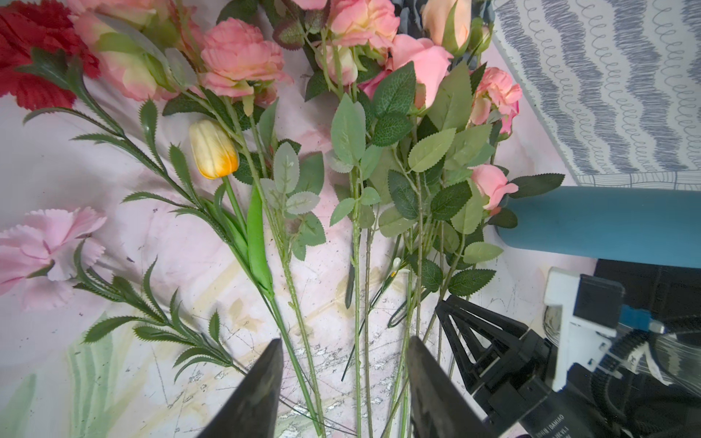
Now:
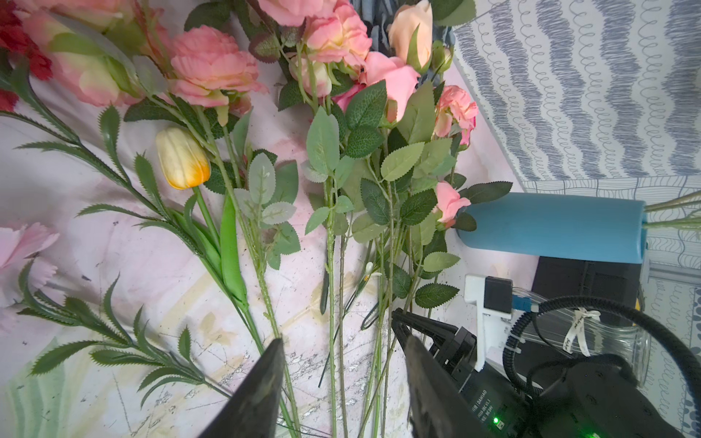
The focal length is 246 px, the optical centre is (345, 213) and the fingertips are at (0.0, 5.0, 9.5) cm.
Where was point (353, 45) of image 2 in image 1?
[379, 26]
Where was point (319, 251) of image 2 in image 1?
[344, 244]
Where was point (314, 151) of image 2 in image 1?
[339, 140]
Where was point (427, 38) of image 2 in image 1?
[466, 15]
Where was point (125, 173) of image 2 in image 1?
[162, 163]
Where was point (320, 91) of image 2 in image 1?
[345, 78]
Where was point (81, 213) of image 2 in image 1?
[125, 199]
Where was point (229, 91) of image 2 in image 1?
[255, 82]
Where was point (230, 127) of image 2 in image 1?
[257, 118]
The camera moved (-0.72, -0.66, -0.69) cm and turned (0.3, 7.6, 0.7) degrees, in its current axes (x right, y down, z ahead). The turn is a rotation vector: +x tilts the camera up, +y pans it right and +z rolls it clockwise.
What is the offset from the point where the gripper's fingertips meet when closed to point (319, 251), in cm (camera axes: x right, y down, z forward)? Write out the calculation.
In image 1: (344, 244)
Lens distortion: small
Without the rotation = (344, 244) rotated by (-0.3, -7.6, -0.7) degrees = (312, 246)
Parallax in x = 312 - 319 = -7 px, too small to triangulate
Depth ≈ 28.9 cm
Right of the camera ≈ -3.1 cm
Down from the camera ≈ 4.3 cm
From the fingertips = (right, down, depth) - fingertips = (-3.1, 4.3, 28.9) - (0.0, 5.0, 9.5) = (-3.1, -0.7, 19.4) cm
Between the fingers? no
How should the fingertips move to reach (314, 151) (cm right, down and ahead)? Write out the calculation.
In image 1: (339, 140)
Lens distortion: small
Without the rotation = (339, 140) rotated by (-0.3, -7.6, -0.7) degrees = (305, 141)
Parallax in y = 141 - 151 = -10 px
Pixels from centre = 141 - 213 = -72 px
Depth = (focal length × move down - pixels from centre × move ahead) / parallax = (246 × (-0.66) - (-72) × (-0.69)) / (-10) = (-162.36 - 49.68) / (-10) = -212.04 / (-10) = 21.2 cm
Right of the camera ≈ -2.6 cm
Down from the camera ≈ -5.0 cm
From the fingertips = (right, down, depth) - fingertips = (-2.6, -5.0, 21.2) - (0.0, 5.0, 9.5) = (-2.6, -10.0, 11.7) cm
Between the fingers? no
